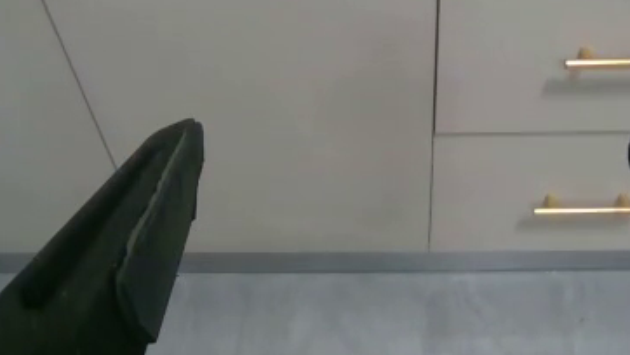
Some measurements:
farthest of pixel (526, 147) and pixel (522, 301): Pixel (522, 301).
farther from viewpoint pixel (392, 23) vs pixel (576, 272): Pixel (576, 272).
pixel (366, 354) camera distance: 30.2 in.
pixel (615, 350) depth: 28.4 in.
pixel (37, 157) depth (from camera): 28.5 in.
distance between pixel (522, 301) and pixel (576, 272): 3.9 in.
